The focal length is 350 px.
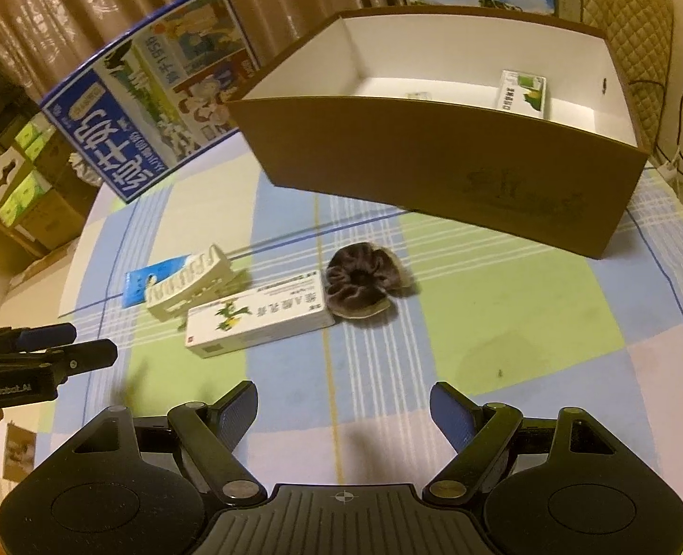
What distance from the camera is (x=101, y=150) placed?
1.283ft

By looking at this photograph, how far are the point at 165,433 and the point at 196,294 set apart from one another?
24.0 centimetres

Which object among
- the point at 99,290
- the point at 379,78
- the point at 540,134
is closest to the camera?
the point at 540,134

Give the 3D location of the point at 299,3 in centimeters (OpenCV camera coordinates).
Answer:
(-17.3, -114.5, 113.1)

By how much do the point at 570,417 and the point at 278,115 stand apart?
0.293m

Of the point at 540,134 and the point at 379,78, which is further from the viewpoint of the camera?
the point at 379,78

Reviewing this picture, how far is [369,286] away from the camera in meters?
0.255

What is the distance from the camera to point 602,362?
19.8 cm

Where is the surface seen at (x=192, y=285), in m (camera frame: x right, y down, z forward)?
(-0.131, 0.006, 0.292)

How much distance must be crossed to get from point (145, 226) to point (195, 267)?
0.663ft

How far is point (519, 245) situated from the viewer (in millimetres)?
269

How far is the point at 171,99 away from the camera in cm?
39.5

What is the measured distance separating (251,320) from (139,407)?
155 millimetres

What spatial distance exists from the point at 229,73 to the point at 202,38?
6.8 centimetres

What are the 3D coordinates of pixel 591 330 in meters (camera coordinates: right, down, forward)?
(0.186, 0.036, 0.213)

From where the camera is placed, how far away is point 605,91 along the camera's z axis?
0.259 meters

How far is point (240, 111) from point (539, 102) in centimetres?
31.1

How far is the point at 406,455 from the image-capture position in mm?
209

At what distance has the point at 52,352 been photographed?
154mm

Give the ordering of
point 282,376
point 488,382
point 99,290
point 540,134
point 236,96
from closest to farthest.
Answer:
point 540,134, point 488,382, point 282,376, point 236,96, point 99,290

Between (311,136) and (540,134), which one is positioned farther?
(311,136)

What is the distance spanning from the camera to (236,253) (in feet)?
1.152

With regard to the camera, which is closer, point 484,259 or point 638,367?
point 638,367
